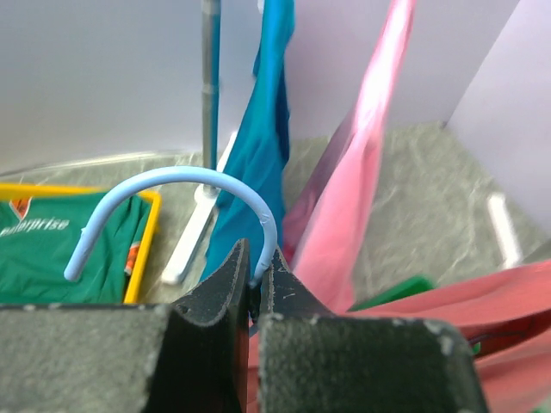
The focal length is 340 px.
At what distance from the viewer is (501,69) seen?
74.5cm

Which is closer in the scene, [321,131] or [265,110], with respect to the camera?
[265,110]

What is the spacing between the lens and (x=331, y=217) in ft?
0.81

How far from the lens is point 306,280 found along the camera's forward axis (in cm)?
27.5

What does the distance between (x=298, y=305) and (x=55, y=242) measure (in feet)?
1.85

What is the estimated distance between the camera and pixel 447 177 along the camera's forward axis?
770 millimetres

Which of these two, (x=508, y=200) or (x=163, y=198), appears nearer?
(x=163, y=198)

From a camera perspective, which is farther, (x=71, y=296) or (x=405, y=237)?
(x=405, y=237)

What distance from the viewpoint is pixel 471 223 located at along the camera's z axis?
0.69 m

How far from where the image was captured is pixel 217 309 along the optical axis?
0.08 m

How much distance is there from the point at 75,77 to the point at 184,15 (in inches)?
8.60

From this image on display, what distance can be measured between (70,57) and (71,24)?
5.3 centimetres

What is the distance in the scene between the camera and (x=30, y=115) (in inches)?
23.65

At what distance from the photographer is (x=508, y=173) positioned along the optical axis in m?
0.77

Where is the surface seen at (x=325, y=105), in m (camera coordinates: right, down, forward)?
(0.116, -0.234, 0.761)

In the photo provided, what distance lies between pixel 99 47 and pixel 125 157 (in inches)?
9.01

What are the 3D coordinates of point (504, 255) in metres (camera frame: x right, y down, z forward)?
(0.429, 0.089, 0.623)

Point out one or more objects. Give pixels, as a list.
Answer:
- hanger [173,176]
